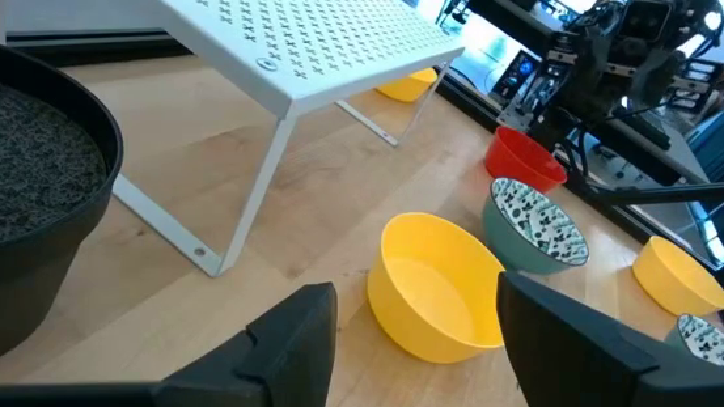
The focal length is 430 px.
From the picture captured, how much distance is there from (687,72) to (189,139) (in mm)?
523

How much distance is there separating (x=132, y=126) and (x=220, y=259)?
0.467 ft

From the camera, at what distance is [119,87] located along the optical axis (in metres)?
0.364

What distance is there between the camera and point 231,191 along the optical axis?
1.093 feet

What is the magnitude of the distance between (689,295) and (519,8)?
2.739 ft

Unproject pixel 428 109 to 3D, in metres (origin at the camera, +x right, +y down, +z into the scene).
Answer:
(0.105, -0.147, 0.665)

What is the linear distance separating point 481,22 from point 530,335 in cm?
124.6

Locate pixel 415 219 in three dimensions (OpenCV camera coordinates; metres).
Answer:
(0.043, 0.013, 0.340)

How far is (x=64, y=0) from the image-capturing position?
0.388 meters

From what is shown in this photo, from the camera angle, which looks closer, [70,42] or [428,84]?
[70,42]

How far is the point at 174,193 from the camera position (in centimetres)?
30.6

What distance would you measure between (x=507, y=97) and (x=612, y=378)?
0.846m

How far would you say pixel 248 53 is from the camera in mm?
206

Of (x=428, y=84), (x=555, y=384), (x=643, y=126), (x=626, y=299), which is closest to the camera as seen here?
(x=555, y=384)

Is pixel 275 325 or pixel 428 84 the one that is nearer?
pixel 275 325

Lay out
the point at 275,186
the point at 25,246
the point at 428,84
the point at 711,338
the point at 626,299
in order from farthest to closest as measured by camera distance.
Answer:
the point at 428,84
the point at 626,299
the point at 711,338
the point at 275,186
the point at 25,246

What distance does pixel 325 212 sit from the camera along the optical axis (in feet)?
1.206

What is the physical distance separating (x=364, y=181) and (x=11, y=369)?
30.6 centimetres

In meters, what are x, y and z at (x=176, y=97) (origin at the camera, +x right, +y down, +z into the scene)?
(-0.168, -0.096, 0.390)

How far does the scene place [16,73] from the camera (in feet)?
0.635

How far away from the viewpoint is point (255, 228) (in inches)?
12.51

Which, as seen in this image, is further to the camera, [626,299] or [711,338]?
[626,299]

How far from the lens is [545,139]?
2.274 ft
